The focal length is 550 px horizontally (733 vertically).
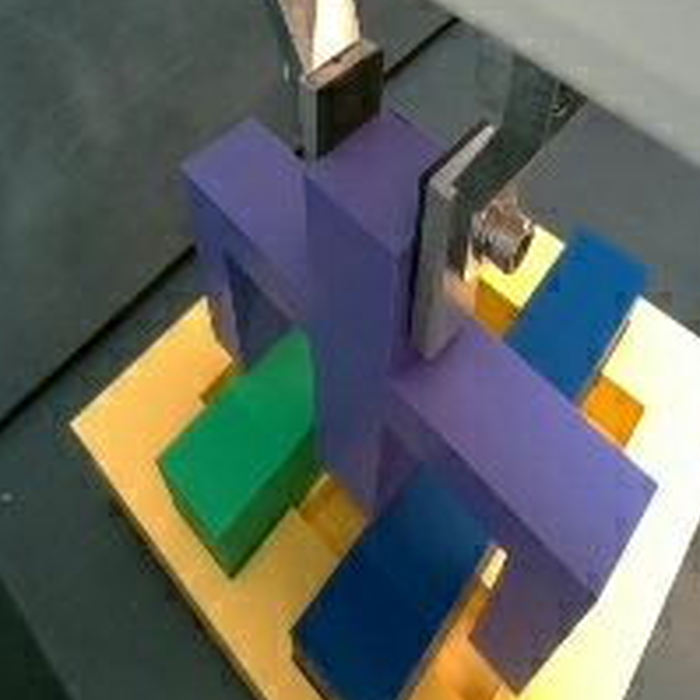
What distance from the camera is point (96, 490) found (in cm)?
29.6

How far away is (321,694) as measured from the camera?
0.194 m

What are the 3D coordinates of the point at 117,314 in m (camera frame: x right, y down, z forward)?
(-0.149, -0.017, 0.355)

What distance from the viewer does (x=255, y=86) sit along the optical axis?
0.398 m

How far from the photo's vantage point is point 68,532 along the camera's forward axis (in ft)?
0.933

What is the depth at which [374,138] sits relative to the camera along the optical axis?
14.0cm

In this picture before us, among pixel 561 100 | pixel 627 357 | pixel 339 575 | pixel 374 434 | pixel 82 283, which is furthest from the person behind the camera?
pixel 82 283

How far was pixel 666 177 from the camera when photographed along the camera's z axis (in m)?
0.410

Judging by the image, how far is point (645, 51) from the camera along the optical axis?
0.200ft

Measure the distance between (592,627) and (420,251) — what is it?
0.149 meters

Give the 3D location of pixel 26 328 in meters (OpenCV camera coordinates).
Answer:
(-0.187, -0.009, 0.316)

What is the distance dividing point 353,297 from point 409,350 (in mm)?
19

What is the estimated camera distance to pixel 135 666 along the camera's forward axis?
252mm

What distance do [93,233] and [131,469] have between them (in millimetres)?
147

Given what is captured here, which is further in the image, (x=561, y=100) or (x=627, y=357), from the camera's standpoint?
(x=627, y=357)

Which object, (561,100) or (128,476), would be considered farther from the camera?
(128,476)

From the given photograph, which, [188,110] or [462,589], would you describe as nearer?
[462,589]

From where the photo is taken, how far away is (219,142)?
0.630 feet

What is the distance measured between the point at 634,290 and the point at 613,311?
0.016 metres

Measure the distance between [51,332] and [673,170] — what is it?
44.0 cm

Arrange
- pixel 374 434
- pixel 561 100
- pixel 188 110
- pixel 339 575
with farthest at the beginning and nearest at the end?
pixel 188 110
pixel 339 575
pixel 374 434
pixel 561 100

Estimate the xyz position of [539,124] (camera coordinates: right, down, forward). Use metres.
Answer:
(0.034, -0.030, 0.100)

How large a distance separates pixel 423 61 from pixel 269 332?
0.332 m
